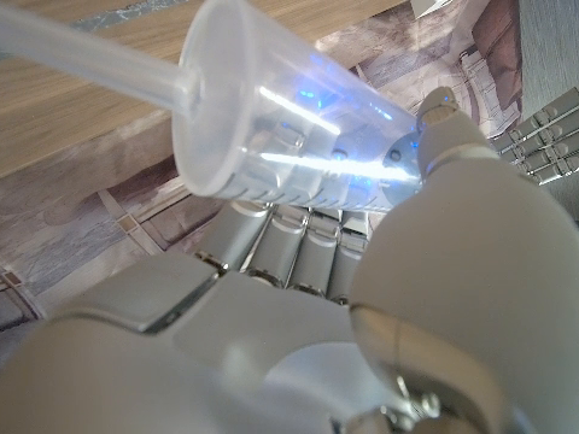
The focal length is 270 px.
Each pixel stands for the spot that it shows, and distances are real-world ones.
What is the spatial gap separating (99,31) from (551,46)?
1.985 m

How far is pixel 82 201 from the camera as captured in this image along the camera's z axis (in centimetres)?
46.7

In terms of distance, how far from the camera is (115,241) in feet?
1.610

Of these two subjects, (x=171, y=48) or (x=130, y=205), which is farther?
(x=130, y=205)

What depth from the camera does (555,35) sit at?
4.082 ft

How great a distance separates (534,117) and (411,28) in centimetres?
53.5

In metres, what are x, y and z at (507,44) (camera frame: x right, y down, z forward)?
(0.661, -0.486, 0.743)

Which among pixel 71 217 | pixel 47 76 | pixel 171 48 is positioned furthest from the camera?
pixel 71 217

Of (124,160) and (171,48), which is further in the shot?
(124,160)

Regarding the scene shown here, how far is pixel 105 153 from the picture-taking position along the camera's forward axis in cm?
48.4

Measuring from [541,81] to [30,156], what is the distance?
2.134 metres

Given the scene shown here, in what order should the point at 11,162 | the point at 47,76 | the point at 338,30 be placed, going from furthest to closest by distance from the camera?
the point at 338,30, the point at 11,162, the point at 47,76

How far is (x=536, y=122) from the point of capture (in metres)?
0.275

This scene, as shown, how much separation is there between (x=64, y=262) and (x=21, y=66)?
32.0 centimetres

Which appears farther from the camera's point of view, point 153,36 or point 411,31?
point 411,31

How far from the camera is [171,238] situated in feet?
1.592

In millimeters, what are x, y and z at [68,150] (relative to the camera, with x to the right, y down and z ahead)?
(-331, -93, 472)

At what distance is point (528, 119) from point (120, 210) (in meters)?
0.581

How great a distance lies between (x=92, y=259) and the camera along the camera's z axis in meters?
0.500

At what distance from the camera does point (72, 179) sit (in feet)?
1.538

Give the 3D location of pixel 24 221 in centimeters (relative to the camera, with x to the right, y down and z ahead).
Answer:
(-38.7, 0.7, 46.8)

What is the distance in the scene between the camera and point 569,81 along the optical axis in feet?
4.221

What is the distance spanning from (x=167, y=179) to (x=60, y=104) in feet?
0.526
